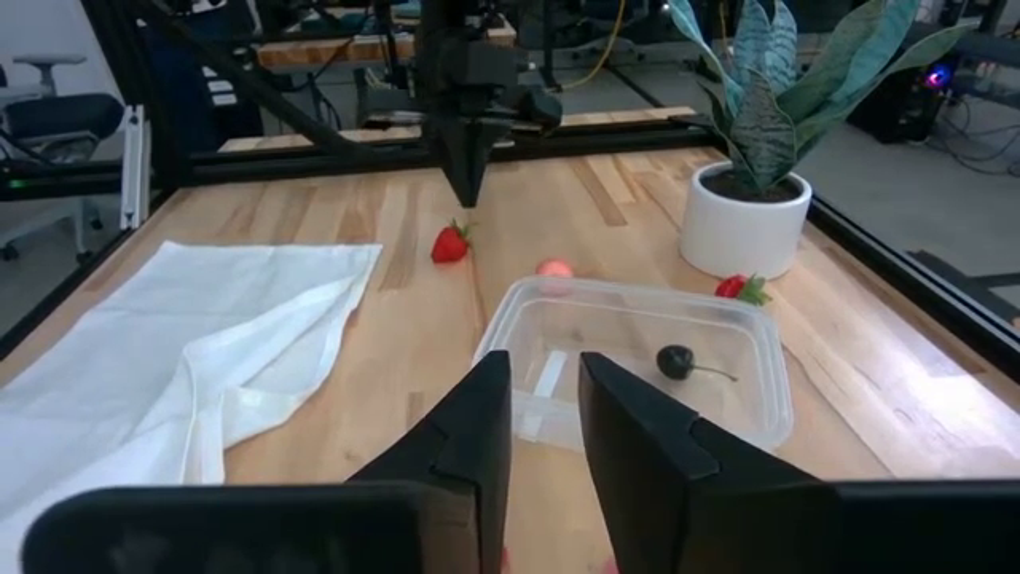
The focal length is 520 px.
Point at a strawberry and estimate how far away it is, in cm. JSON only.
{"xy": [451, 241], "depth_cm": 49.5}
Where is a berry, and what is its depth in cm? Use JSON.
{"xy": [674, 362], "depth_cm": 34.6}
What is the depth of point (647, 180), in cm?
63.8
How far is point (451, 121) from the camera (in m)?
0.43
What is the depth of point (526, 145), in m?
0.71
